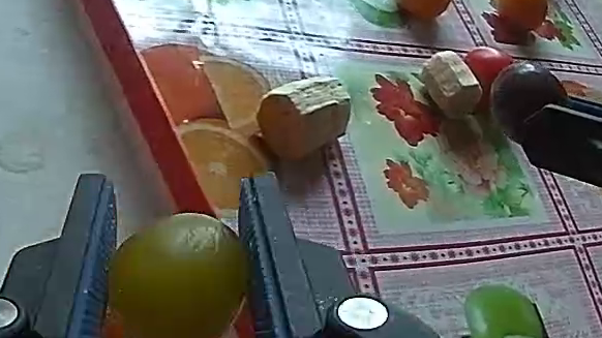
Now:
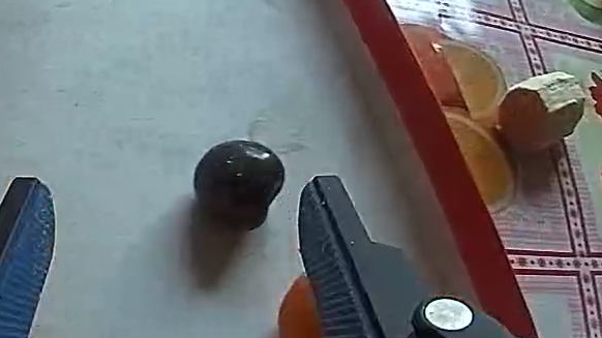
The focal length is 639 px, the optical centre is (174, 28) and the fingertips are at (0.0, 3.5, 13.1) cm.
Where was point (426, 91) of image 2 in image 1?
[156, 104]
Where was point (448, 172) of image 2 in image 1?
[179, 180]
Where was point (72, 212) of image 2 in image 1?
out of view
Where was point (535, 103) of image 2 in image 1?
[288, 107]
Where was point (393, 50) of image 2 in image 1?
[129, 68]
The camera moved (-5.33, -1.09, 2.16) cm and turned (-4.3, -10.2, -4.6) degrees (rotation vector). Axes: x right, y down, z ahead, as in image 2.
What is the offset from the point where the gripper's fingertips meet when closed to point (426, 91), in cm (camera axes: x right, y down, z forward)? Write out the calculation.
Same point in image 1: (156, 104)
Lens distortion: too large to triangulate
Depth ≈ 20.5 cm
Right of the camera ≈ 8.6 cm
Down from the camera ≈ 2.2 cm
Offset = (right, down, depth) - fingertips = (8.6, 2.2, 20.5) - (0.0, 3.5, 13.1) = (8.6, -1.3, 7.4) cm
Would closing now pinch that exact spot? no
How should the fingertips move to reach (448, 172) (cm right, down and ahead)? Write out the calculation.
Same point in image 1: (179, 180)
Lens distortion: too large to triangulate
Depth ≈ 19.2 cm
Right of the camera ≈ 9.0 cm
Down from the camera ≈ 4.7 cm
Offset = (right, down, depth) - fingertips = (9.0, 4.7, 19.2) - (0.0, 3.5, 13.1) = (9.0, 1.2, 6.1) cm
Would closing now pinch that exact spot? no
